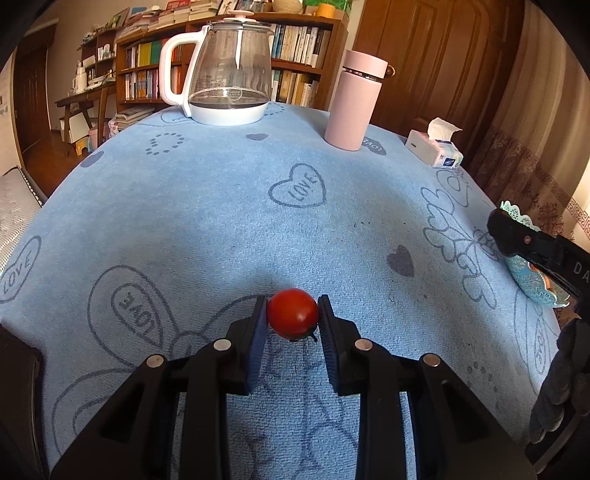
### How far does the tissue pack @ (x=435, y=146) lie from the point of view of this shot? Roughly is fine.
~36cm

### Tell me how far into the scene the cherry tomato @ (x=292, y=313) sits, measured from the camera. Roughly is fine.
~11cm

### Where along the depth axis is the blue-clothed counter @ (x=221, y=206), counting from the camera? Roughly is fine.
~19cm

### I'm trying to tell which is farther from the camera, the pink bottle @ (x=351, y=103) or point (x=132, y=276).
The pink bottle @ (x=351, y=103)

### From the camera, how far is point (x=258, y=402)? Roughly is fine.
~10cm

### Which of point (x=349, y=433) and point (x=224, y=72) is at the greater distance from the camera?
Point (x=224, y=72)

### Between the blue-clothed counter @ (x=221, y=206) and the tissue pack @ (x=435, y=146), how far is it? Roughly is fine.
~43cm

### distance camera point (x=476, y=151)
Roughly is fine.
~84cm

